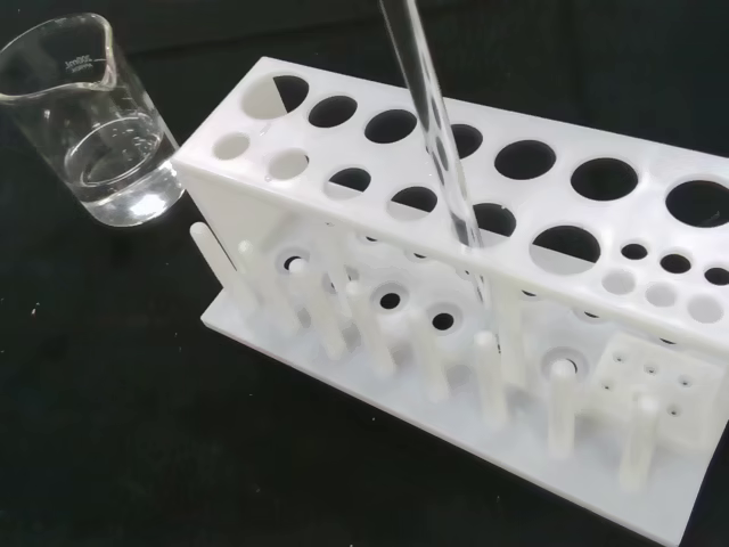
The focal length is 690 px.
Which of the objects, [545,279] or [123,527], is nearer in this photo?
[545,279]

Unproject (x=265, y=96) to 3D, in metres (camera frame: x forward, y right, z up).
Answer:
(0.320, -0.047, 0.082)

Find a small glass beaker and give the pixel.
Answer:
(98,124)

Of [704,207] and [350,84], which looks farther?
[704,207]

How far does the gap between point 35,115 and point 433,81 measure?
0.721ft

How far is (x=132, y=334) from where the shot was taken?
35.9 centimetres

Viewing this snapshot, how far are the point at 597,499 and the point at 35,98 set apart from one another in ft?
0.986

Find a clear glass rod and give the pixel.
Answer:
(435, 137)

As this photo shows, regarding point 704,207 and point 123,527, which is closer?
point 123,527

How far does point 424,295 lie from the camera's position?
32.8 cm

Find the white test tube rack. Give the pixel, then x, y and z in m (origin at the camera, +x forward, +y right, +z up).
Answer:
(375, 227), at (0.248, 0.003, 0.017)

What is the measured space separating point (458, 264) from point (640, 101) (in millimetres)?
205

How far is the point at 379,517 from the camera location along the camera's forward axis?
27.7 centimetres

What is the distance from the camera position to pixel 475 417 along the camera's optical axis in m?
0.285

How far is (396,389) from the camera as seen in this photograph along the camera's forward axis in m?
0.301

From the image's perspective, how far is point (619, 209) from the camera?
0.228 m

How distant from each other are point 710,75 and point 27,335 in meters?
0.392

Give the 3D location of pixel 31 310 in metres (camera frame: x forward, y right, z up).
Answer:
(0.384, -0.184, -0.020)

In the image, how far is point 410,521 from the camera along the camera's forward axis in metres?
0.273

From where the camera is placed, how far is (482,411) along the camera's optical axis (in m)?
0.286
